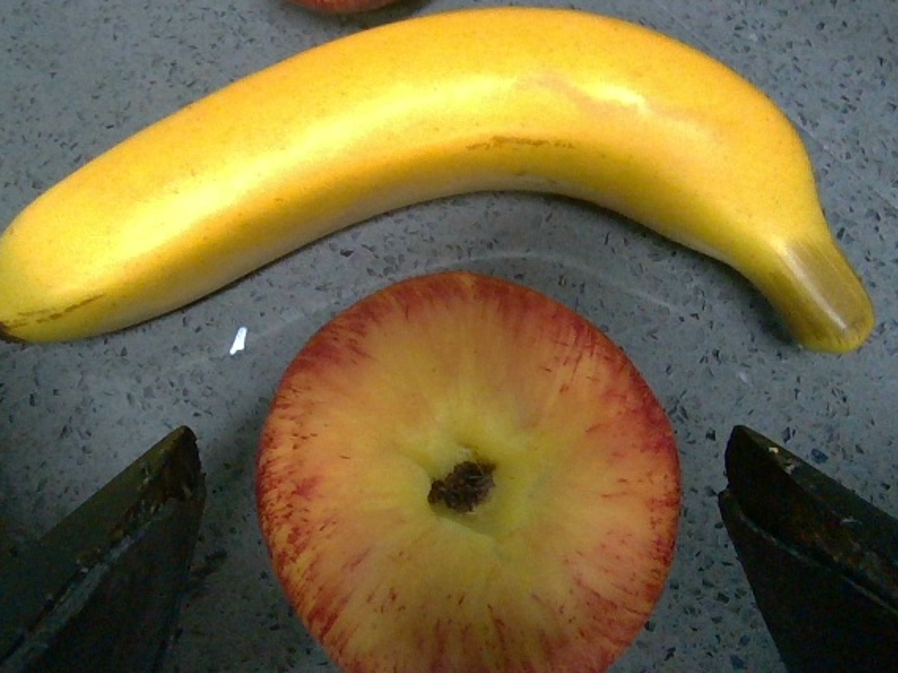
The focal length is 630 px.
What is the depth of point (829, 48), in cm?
17.3
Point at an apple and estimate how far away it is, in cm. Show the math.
Position in the image: (468, 468)
Opposite edges: (257, 472), (679, 472)
Span in pixels = 679 - 257 = 422 px
Physical span ≈ 5.9 cm
Distance from the camera = focal length · physical span / span in pixels = 630 · 5.9 / 422 = 8.8 cm
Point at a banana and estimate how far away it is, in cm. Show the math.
Position in the image: (588, 106)
Opposite edges: (74, 172), (813, 181)
Span in pixels = √((813 - 74)² + (181 - 172)²) = 739 px
Physical span ≈ 15.6 cm
Distance from the camera = focal length · physical span / span in pixels = 630 · 15.6 / 739 = 13.3 cm
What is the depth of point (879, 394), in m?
0.140
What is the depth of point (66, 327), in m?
0.132
